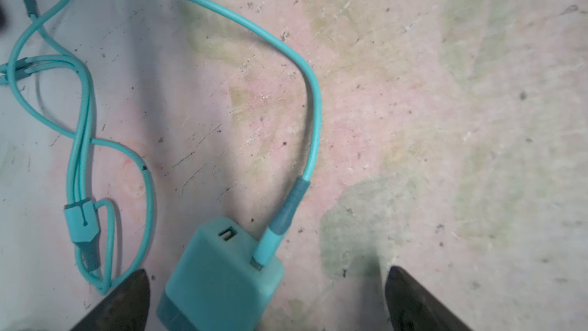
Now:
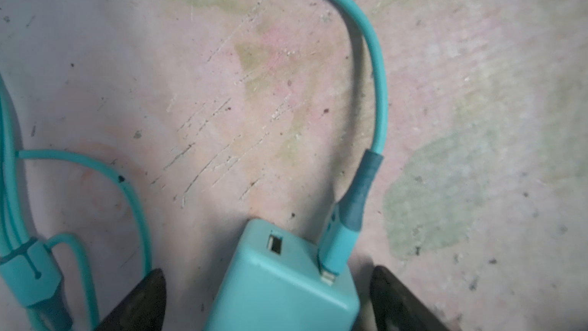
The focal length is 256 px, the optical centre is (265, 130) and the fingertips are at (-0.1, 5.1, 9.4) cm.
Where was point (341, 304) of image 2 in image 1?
[258, 288]
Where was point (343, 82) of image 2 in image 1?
[298, 124]
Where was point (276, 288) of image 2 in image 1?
[217, 264]
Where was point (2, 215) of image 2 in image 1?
[74, 177]
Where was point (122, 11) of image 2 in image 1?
[166, 57]
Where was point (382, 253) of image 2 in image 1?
[315, 268]
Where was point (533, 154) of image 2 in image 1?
[449, 208]
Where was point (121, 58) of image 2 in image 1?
[160, 87]
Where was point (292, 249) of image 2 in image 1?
[239, 241]
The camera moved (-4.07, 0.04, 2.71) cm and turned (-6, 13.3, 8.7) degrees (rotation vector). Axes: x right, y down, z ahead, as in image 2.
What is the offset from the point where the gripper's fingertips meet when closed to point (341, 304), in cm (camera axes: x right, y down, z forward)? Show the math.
In image 1: (258, 288)
Lens distortion: small
Without the rotation = (258, 288) rotated by (6, -13.3, -8.7) degrees = (221, 260)
Disparity in x = 221 - 341 = -120 px
Pixels from centre = 221 - 265 = -44 px
Depth = (focal length * move right - pixels from centre * move ahead) / disparity = (256 * (-4.07) - (-44) * 2.71) / (-120) = (-1041.92 - (-119.24)) / (-120) = -922.68 / (-120) = 7.7 cm
Right of the camera ≈ 2.3 cm
Down from the camera ≈ 4.8 cm
From the fingertips = (right, down, depth) - fingertips = (2.3, 4.8, 7.7) - (-0.1, 5.1, 9.4) = (2.4, -0.3, -1.7) cm
Between the fingers? maybe
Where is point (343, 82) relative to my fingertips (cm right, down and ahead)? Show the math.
In image 1: (298, 124)
Lens distortion: small
Without the rotation = (298, 124) rotated by (6, -13.3, -8.7) degrees = (235, 97)
Disparity in x = 235 - 343 = -108 px
Pixels from centre = 235 - 265 = -30 px
Depth = (focal length * move right - pixels from centre * move ahead) / disparity = (256 * (-4.07) - (-30) * 2.71) / (-108) = (-1041.92 - (-81.3)) / (-108) = -960.62 / (-108) = 8.9 cm
Right of the camera ≈ 2.7 cm
Down from the camera ≈ -1.5 cm
From the fingertips = (right, down, depth) - fingertips = (2.7, -1.5, 8.9) - (-0.1, 5.1, 9.4) = (2.8, -6.6, -0.5) cm
Between the fingers? no
